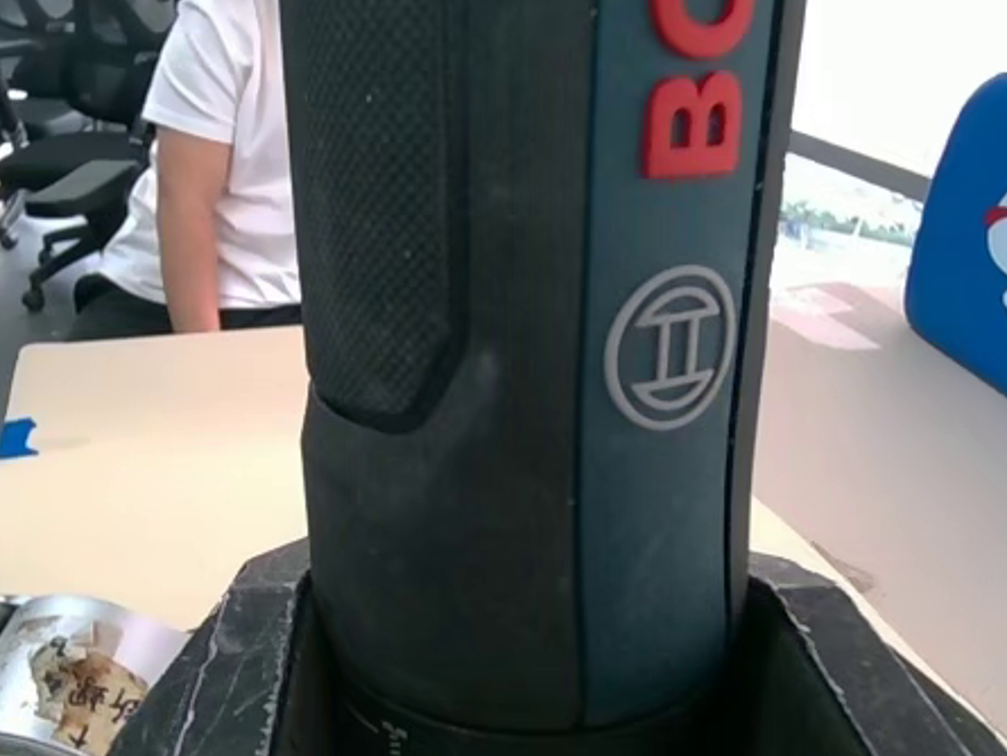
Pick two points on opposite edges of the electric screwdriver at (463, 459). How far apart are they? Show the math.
Real size ~ 3.4 cm
Edge pixels: (304, 459), (750, 459)
Size in the image = 750 - 304 = 446 px
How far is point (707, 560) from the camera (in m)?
0.07
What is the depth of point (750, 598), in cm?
7.7
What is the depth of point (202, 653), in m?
0.07
